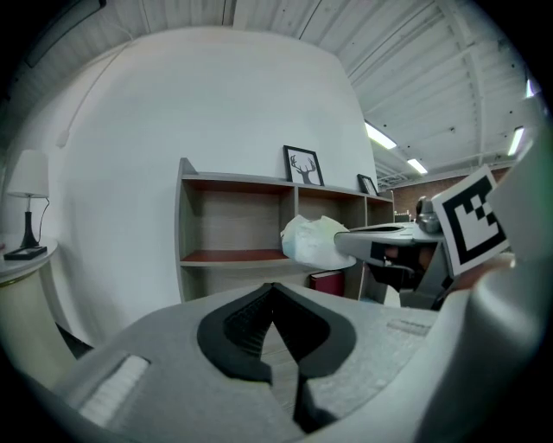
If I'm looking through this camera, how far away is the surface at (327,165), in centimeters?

Maybe 55.9 cm.

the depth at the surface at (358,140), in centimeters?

The camera is 65.1 cm from the surface at (358,140).

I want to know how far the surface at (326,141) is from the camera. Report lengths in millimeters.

566 mm from the camera.

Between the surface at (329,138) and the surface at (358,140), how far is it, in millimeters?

Estimated: 254 mm.

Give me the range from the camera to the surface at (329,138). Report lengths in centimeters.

The depth is 57.4 cm.

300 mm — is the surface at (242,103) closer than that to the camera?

nope

